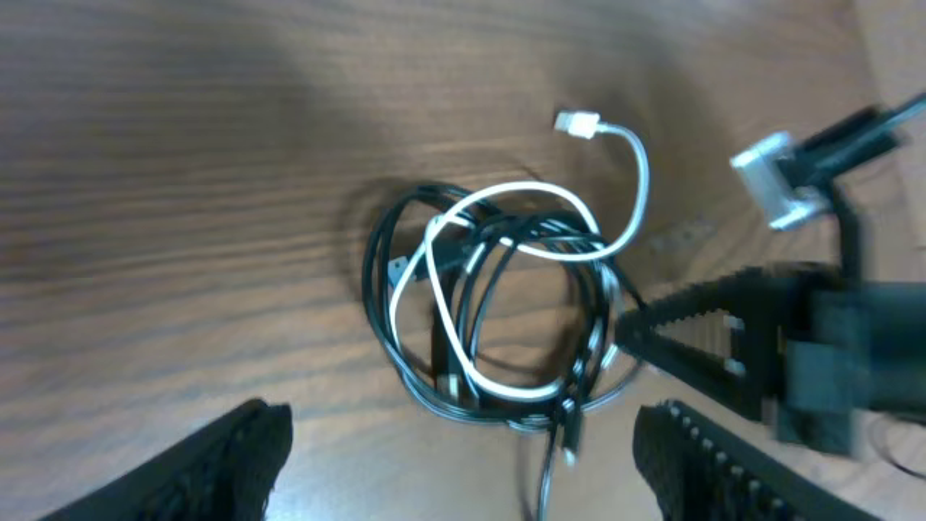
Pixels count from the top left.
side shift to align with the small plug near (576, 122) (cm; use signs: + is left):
-7.1
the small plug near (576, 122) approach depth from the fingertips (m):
0.238
